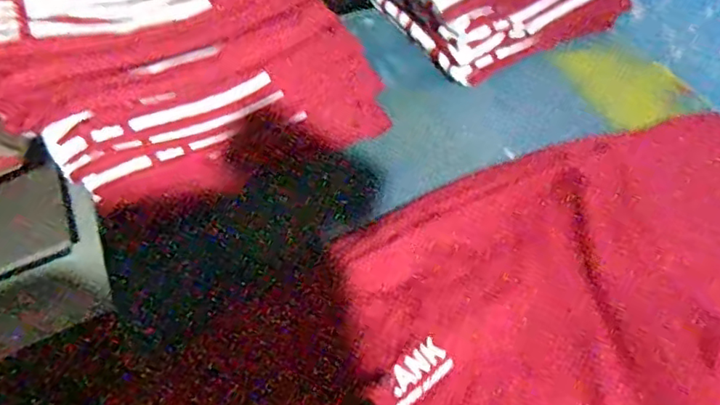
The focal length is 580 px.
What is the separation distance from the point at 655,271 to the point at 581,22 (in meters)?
0.362

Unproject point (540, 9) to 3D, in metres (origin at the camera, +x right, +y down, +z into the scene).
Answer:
(0.218, -0.235, 0.672)

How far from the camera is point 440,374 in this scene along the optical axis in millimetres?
469

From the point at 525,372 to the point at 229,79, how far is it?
358mm

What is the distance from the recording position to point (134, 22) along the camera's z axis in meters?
0.451

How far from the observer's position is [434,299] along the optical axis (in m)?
0.511

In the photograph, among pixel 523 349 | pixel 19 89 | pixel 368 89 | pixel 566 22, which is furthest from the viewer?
pixel 566 22

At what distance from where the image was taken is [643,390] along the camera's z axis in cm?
45.2

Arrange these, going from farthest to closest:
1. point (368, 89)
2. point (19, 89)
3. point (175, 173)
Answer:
point (368, 89), point (175, 173), point (19, 89)

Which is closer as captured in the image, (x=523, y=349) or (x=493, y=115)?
(x=523, y=349)

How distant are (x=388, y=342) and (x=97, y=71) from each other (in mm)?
317

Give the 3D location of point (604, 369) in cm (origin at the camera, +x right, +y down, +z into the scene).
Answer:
(19.6, 13.3, 46.7)

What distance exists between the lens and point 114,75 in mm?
461

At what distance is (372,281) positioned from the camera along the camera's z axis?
1.711 feet

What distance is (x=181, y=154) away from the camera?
0.548m

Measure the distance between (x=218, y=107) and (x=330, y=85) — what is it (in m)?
0.115

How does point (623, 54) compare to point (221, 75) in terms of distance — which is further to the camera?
point (623, 54)

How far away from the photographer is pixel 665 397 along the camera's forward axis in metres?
0.446

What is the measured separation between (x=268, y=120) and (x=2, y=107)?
22.2 cm

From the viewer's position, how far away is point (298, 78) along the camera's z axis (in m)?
0.558

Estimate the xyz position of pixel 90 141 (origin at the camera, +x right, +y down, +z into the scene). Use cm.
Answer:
(-22.6, -5.3, 49.3)

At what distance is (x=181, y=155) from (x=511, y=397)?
35.8cm

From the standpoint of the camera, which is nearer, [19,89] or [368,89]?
[19,89]
